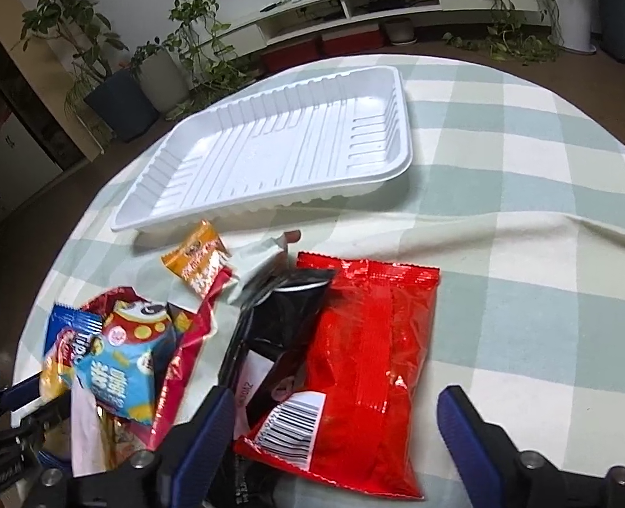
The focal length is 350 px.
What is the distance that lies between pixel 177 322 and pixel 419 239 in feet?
0.504

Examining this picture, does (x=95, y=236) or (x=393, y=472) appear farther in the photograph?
(x=95, y=236)

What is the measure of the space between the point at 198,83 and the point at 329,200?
2.113 meters

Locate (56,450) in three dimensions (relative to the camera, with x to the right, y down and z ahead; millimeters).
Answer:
(-190, 131, 166)

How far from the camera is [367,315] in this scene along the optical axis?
0.146 meters

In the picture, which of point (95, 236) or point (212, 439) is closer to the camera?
point (212, 439)

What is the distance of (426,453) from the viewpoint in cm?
12.6

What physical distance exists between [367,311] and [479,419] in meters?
0.076

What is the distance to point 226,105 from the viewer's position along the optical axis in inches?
15.38

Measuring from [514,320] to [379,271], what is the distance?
0.247ft

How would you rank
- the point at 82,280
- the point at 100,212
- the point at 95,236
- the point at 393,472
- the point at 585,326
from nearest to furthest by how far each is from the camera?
1. the point at 393,472
2. the point at 585,326
3. the point at 82,280
4. the point at 95,236
5. the point at 100,212

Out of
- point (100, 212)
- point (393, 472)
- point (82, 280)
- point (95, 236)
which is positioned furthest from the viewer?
point (100, 212)

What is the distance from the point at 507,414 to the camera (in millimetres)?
123

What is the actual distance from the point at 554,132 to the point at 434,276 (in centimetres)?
18.9

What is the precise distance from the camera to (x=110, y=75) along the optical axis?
6.376ft

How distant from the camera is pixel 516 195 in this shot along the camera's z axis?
197 millimetres

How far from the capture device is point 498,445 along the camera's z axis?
0.065 metres

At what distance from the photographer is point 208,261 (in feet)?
0.723

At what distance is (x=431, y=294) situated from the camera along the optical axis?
0.545ft

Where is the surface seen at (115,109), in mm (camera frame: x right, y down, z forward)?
(-1388, -1070, 1999)

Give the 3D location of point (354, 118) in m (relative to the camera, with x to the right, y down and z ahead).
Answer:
(0.040, -0.138, 0.326)

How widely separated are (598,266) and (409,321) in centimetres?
12.3

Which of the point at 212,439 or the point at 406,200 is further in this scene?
the point at 406,200
